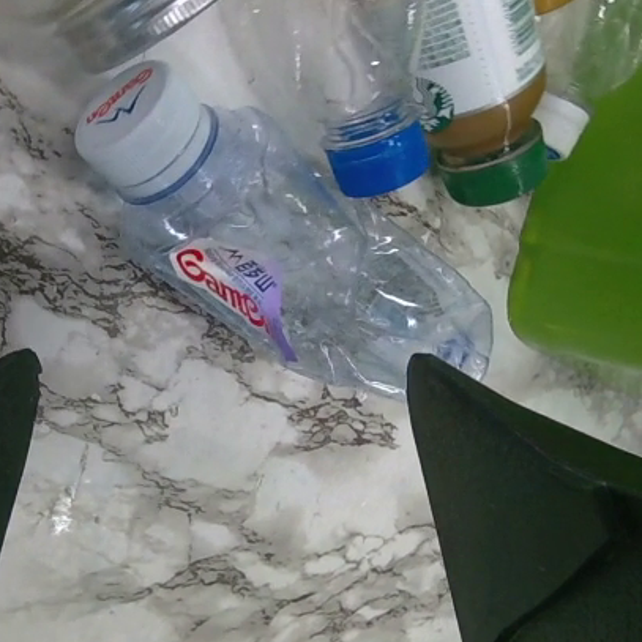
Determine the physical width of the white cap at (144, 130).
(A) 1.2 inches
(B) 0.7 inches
A
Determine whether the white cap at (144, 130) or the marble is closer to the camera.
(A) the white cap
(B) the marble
A
